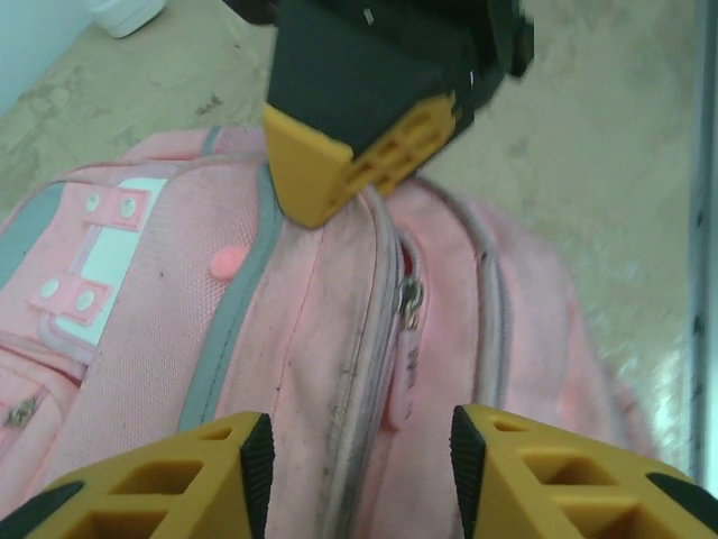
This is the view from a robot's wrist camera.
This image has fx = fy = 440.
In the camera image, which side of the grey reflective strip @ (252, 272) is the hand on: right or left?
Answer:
Right.
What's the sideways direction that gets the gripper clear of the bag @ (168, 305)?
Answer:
Right.
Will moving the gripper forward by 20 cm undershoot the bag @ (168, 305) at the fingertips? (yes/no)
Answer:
No.
